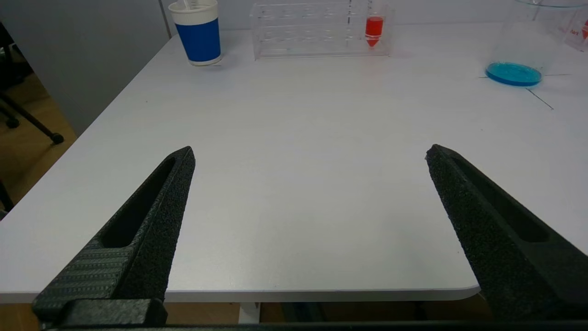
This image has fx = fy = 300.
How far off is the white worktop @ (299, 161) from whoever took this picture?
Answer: around 0.319 meters
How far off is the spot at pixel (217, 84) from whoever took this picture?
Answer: around 0.467 meters
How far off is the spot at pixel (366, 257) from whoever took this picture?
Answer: around 0.232 meters
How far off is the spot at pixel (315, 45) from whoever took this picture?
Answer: around 0.543 meters
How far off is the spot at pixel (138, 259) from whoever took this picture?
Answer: around 0.074 meters
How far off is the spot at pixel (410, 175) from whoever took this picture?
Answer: around 0.295 meters
